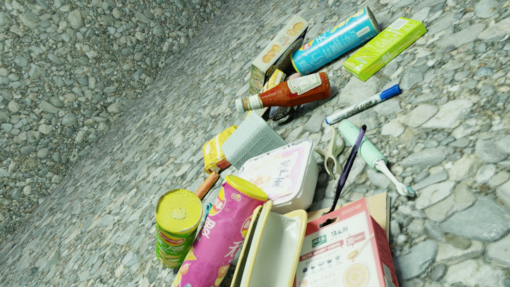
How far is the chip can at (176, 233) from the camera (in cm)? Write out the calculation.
Opposite edges: (188, 190), (162, 265)
True size parallel to the image plane ≈ 13.6 cm
Apparent size = √((188 − 162)² + (265 − 190)²) = 79 px
Focal length ≈ 370 px
Distance = focal length × true size ÷ apparent size = 370 × 13.6 ÷ 79 = 63.7 cm
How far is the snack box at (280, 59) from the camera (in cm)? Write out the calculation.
Opposite edges: (308, 23), (249, 90)
True size parallel to the image plane ≈ 23.8 cm
Apparent size = √((308 − 249)² + (90 − 23)²) = 89 px
Distance = focal length × true size ÷ apparent size = 370 × 23.8 ÷ 89 = 98.9 cm
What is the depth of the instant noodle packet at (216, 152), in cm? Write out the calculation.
Opposite edges: (238, 126), (207, 173)
True size parallel to the image plane ≈ 14.1 cm
Apparent size = √((238 − 207)² + (173 − 126)²) = 56 px
Distance = focal length × true size ÷ apparent size = 370 × 14.1 ÷ 56 = 93.2 cm
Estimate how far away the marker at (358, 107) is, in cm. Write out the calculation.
Opposite edges: (326, 122), (399, 88)
True size parallel to the image plane ≈ 15.1 cm
Apparent size = √((399 − 326)² + (122 − 88)²) = 81 px
Distance = focal length × true size ÷ apparent size = 370 × 15.1 ÷ 81 = 69.0 cm
